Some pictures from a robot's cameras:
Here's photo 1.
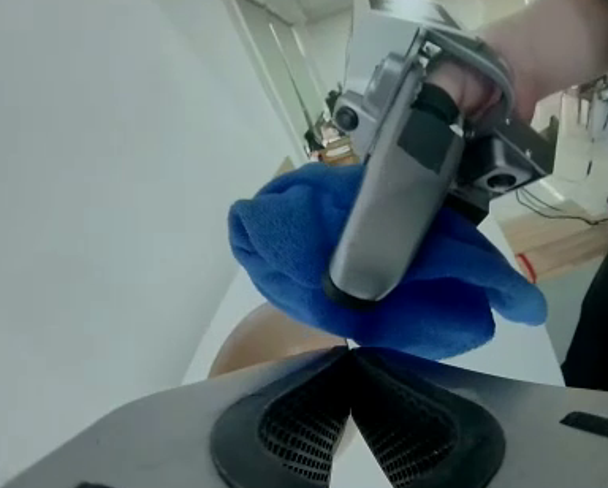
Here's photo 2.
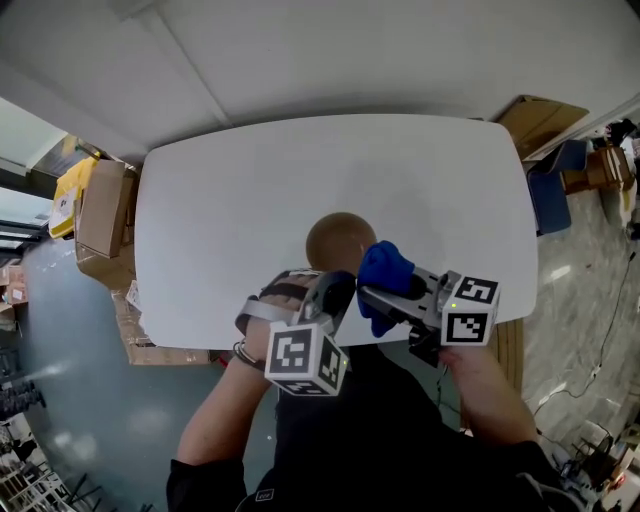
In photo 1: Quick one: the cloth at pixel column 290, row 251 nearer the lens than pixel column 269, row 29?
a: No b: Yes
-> b
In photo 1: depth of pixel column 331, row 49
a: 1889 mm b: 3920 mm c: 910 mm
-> b
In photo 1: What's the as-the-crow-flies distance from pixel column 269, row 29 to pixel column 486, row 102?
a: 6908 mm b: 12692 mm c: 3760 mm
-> c
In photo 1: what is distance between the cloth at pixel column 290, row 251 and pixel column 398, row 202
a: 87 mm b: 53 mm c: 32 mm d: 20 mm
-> b
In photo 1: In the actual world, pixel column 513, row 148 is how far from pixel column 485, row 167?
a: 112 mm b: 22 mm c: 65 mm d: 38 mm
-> b
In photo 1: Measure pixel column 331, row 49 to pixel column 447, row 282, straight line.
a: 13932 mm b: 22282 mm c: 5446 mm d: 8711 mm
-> c
